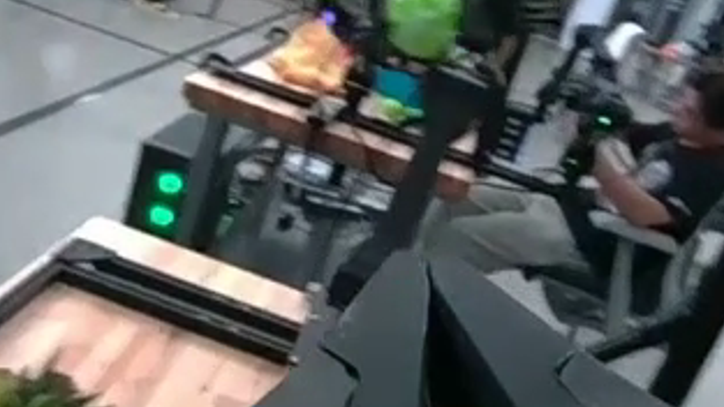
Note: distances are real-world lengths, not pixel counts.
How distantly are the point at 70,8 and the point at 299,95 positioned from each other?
3763 millimetres

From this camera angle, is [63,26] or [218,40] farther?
[218,40]

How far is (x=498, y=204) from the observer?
236.5 cm

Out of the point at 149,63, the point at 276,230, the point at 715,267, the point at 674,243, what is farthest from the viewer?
the point at 149,63

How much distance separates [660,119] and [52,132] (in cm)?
262.1

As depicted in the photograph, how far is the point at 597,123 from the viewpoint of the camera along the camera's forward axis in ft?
6.553

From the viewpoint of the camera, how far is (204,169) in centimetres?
213.9

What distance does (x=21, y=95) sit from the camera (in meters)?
3.716

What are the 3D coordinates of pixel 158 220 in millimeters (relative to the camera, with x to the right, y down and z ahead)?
(-651, 53, 2412)

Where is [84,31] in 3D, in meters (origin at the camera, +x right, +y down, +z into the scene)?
(-1.861, -1.158, 4.972)

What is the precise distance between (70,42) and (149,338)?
4331 millimetres

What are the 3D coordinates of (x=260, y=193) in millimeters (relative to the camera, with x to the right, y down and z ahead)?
(-374, -41, 2775)

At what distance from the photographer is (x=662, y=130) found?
226.9cm

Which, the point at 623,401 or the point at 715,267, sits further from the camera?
the point at 715,267

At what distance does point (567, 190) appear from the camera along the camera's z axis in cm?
205.7

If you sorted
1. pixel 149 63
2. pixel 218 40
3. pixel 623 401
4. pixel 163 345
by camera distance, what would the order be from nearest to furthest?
pixel 623 401 → pixel 163 345 → pixel 149 63 → pixel 218 40

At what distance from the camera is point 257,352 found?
92.7 cm

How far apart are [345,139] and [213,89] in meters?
0.368

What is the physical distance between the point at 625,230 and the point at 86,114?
274.7cm

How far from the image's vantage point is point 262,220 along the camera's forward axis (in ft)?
9.215

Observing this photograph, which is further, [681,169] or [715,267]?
[681,169]

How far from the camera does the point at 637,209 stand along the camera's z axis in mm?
2130

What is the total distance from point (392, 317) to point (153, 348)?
841 millimetres
